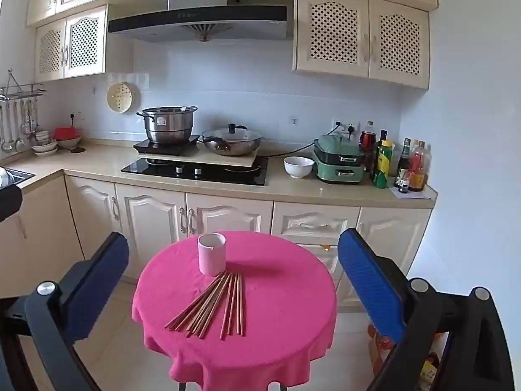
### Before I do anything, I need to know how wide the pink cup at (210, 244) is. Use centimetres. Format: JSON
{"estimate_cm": 7.7}

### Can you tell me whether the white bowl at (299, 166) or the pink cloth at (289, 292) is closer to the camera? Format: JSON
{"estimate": "pink cloth"}

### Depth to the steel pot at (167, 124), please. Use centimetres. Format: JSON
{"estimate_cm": 131.9}

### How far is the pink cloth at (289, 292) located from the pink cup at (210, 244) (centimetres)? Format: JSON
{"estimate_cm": 27.1}

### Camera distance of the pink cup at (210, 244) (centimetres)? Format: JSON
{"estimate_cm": 73.9}

